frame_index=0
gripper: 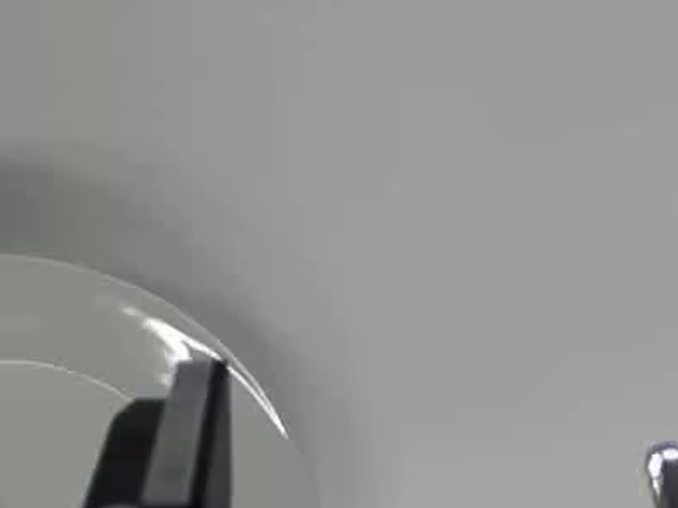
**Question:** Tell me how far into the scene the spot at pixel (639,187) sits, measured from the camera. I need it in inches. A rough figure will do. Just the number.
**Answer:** 18

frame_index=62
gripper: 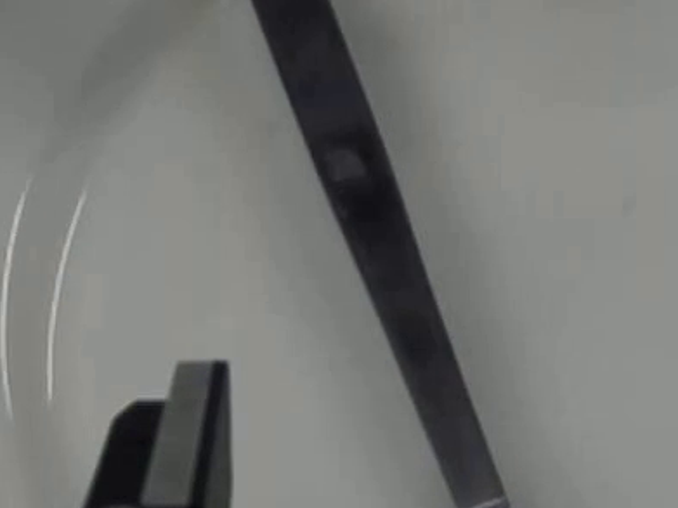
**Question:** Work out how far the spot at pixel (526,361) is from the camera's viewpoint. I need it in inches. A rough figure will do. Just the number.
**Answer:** 8

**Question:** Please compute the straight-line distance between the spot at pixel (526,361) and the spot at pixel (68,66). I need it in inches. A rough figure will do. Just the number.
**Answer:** 4

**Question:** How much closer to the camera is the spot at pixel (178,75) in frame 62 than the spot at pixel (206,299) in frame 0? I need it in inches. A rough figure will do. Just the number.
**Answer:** 11

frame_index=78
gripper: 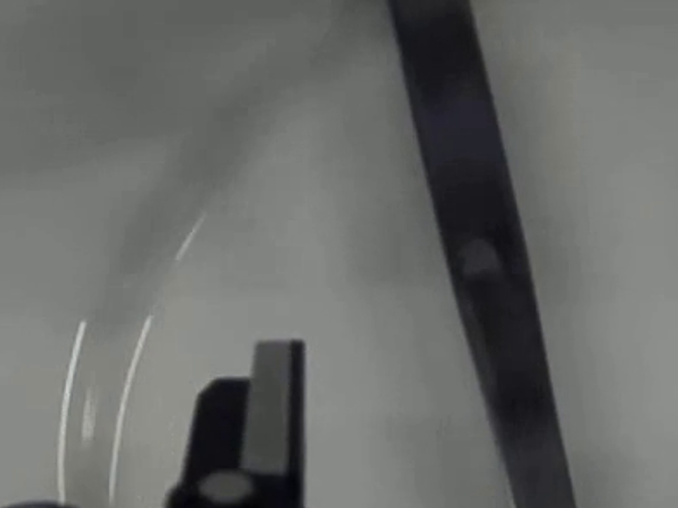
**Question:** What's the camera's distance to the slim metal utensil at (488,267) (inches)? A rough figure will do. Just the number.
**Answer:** 7

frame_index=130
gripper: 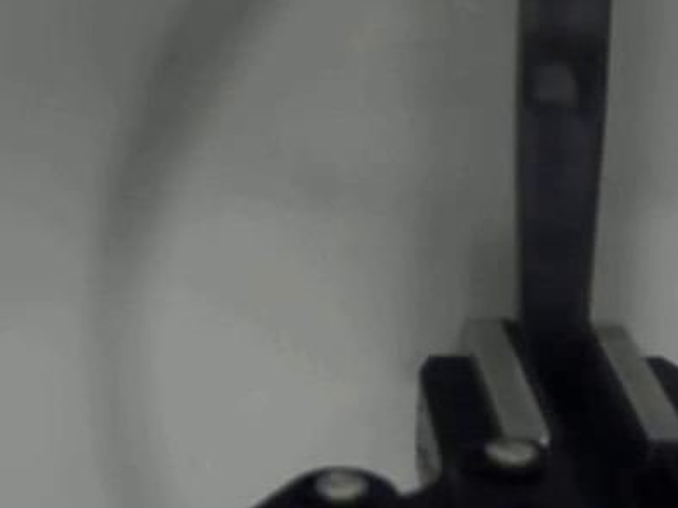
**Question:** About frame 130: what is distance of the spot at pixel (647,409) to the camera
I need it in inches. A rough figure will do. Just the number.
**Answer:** 6

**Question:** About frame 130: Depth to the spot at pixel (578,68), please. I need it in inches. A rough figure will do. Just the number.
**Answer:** 6

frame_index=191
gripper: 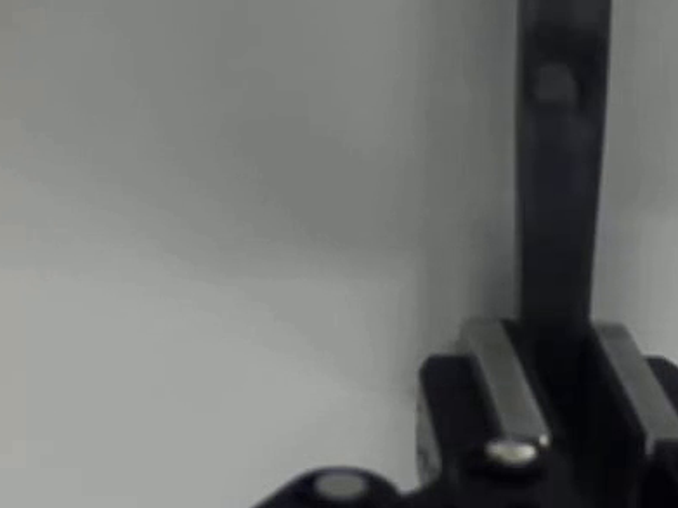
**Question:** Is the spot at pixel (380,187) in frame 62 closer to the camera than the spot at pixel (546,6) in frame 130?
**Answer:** no

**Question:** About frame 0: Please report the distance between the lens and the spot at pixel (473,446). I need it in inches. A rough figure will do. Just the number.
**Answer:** 19

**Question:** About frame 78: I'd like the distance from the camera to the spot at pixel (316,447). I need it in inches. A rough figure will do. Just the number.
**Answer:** 7

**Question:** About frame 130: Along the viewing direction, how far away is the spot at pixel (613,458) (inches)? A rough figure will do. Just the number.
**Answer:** 6

